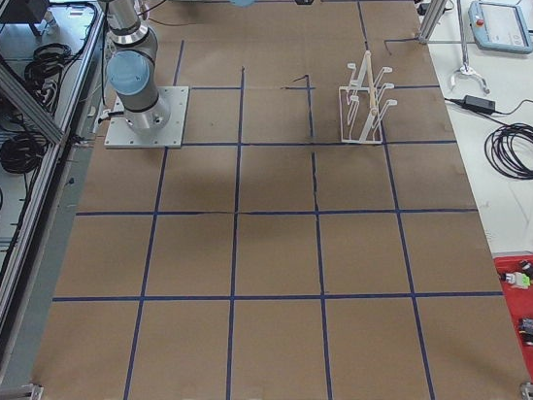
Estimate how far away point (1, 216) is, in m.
1.763
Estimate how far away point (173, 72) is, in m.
1.338
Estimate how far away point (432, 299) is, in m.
0.934
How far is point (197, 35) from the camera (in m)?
1.441
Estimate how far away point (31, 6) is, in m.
2.209
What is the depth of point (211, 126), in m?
1.220
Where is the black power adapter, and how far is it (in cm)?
(473, 102), 132.9 cm
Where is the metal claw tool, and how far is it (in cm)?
(465, 70), 140.8 cm
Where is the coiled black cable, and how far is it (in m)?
(516, 150), 1.230 m
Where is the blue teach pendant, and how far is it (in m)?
(496, 26), 1.518 m
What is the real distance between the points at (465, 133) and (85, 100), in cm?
218.0
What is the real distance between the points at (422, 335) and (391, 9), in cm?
124.0
